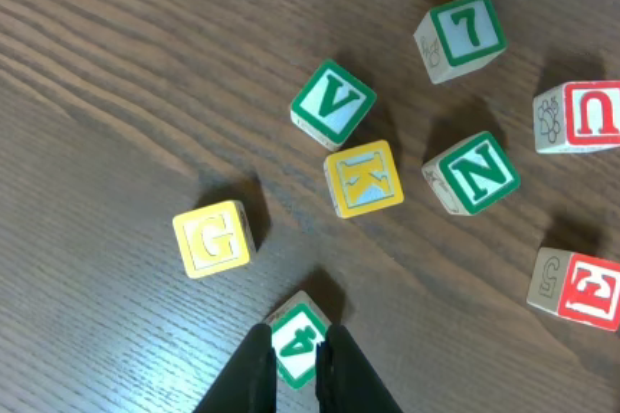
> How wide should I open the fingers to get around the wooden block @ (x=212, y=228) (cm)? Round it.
Roughly 3 cm.
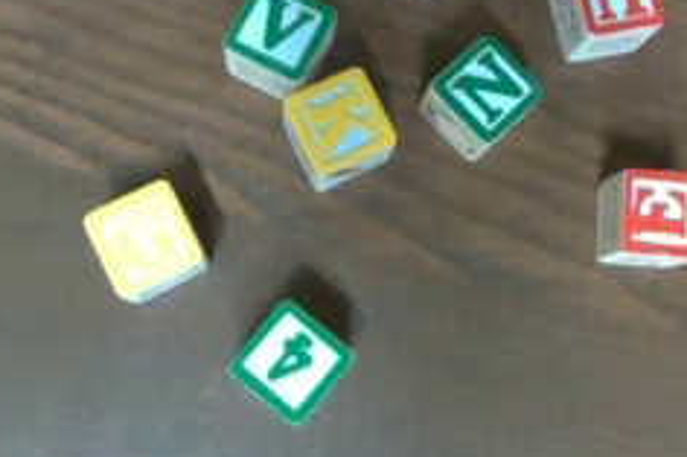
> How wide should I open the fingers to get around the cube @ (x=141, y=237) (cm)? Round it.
Roughly 3 cm.
